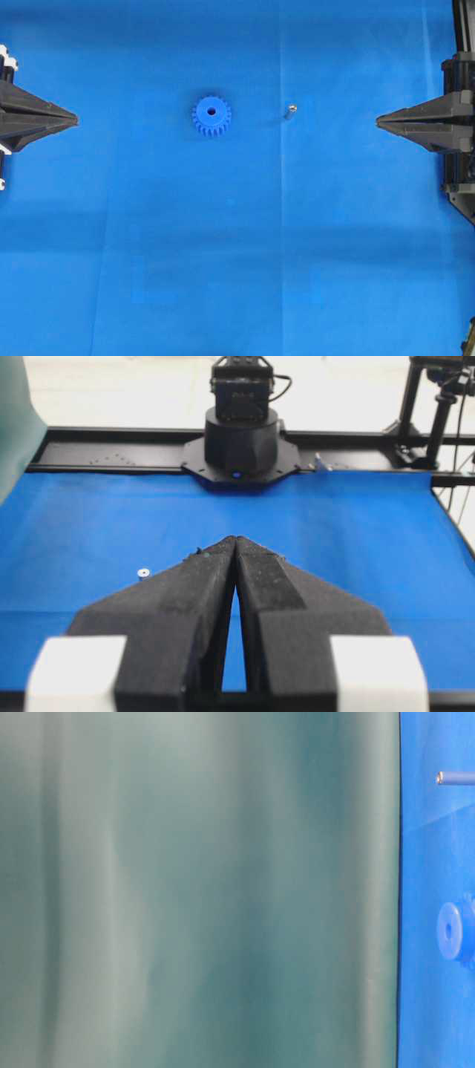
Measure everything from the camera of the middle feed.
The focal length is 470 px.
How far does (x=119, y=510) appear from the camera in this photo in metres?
0.668

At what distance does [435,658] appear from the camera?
1.451 ft

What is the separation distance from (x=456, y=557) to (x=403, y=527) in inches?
3.23

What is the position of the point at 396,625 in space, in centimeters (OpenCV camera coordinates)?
(17.1, 9.6, 47.9)

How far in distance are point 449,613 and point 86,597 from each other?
38.7 centimetres

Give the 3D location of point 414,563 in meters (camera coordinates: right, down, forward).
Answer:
(0.225, 0.040, 0.571)

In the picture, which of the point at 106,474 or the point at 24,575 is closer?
the point at 24,575

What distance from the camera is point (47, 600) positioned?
0.505 meters

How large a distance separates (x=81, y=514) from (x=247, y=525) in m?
0.231

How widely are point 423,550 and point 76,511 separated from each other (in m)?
0.467

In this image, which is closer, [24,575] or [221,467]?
[24,575]

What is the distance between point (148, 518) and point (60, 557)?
0.427 ft

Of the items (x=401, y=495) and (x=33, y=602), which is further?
(x=401, y=495)

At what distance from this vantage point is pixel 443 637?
466 millimetres

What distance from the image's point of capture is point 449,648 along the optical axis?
1.490 ft

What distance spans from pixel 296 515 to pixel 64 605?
0.332 metres

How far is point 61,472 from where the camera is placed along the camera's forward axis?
0.769 m

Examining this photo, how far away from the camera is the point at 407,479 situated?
743mm

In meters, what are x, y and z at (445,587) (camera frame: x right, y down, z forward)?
(0.246, 0.064, 0.533)

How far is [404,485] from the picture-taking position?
0.744 meters

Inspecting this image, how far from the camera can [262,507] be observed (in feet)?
2.235
